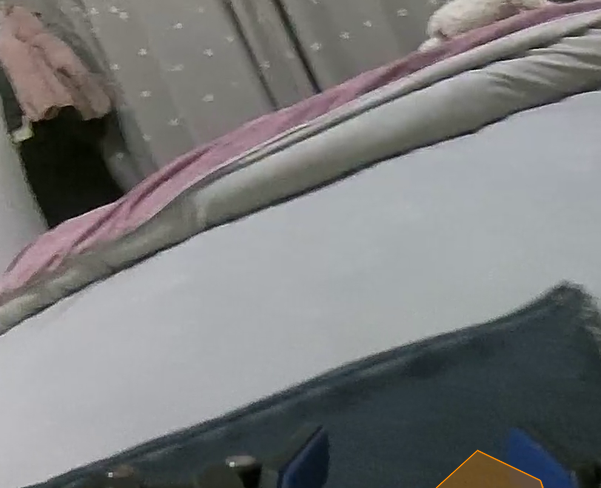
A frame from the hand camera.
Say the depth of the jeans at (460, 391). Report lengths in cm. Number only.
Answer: 17.8
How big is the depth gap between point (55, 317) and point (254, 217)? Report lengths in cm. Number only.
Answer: 12.5
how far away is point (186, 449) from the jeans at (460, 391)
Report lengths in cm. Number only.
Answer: 12.5
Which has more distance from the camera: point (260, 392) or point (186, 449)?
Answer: point (260, 392)
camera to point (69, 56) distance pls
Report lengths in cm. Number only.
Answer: 232.4
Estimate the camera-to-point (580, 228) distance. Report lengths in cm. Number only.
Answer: 28.5
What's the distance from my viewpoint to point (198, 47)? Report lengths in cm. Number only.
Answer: 221.3
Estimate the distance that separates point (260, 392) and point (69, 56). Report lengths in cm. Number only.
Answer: 250.0
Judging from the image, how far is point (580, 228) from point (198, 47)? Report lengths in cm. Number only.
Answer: 218.4
